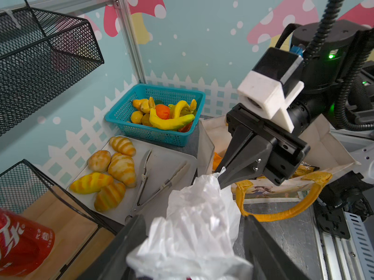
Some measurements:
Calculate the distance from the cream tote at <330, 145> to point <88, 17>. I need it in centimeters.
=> 73.9 centimeters.
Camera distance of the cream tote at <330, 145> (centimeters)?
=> 33.3 centimeters.
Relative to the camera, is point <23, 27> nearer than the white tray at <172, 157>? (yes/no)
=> Yes.
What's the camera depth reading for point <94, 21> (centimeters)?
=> 50.8 centimeters.
